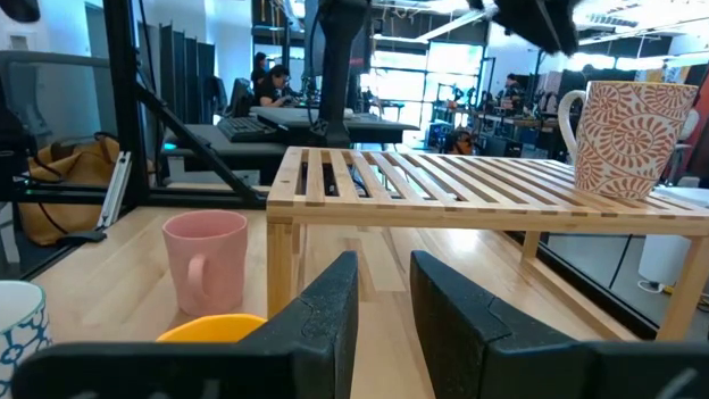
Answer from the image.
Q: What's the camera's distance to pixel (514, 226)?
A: Pixel (514, 226) sits about 30.6 cm away.
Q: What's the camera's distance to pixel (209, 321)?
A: Pixel (209, 321) sits about 25.1 cm away.
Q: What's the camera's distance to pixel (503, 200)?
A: Pixel (503, 200) sits about 32.4 cm away.
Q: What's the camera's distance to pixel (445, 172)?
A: Pixel (445, 172) sits about 42.1 cm away.
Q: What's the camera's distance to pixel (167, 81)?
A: Pixel (167, 81) sits about 472.7 cm away.
